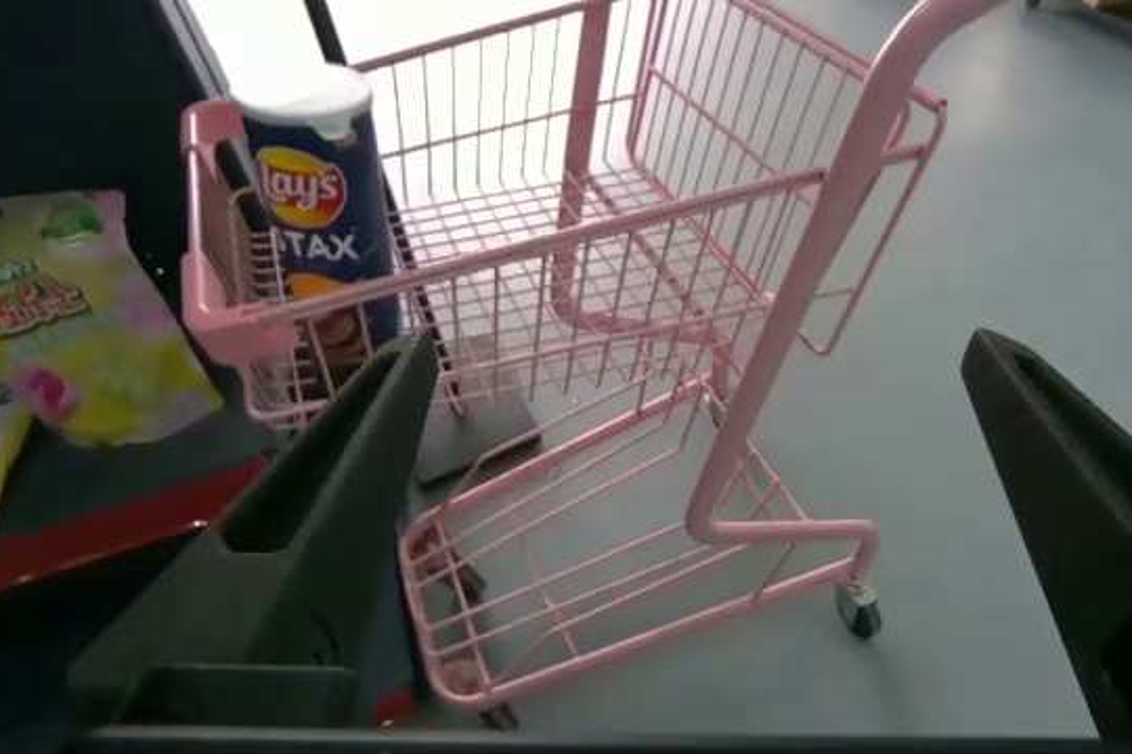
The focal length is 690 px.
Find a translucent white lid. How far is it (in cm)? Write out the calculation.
Location: (313, 95)
Edge pixels: (243, 79), (365, 110)
Span in pixels = sqrt((365 - 243)^2 + (110 - 79)^2) = 126 px
True span ≈ 6.4 cm
Depth = focal length * true span / span in pixels = 690 * 6.4 / 126 = 35.0 cm
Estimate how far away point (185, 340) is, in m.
0.57
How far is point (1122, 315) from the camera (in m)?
1.50
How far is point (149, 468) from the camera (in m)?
0.57
